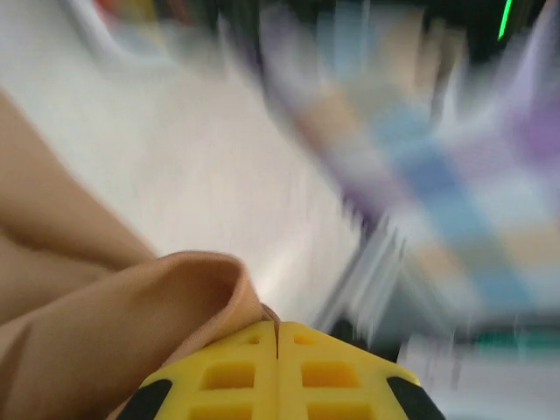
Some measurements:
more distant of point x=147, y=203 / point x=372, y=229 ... point x=372, y=229
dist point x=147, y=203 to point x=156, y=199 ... 1.2 centimeters
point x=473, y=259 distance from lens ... 62.7 centimeters
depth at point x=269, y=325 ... 8.7 centimeters
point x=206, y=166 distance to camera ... 45.0 centimeters
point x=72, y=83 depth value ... 37.4 centimeters
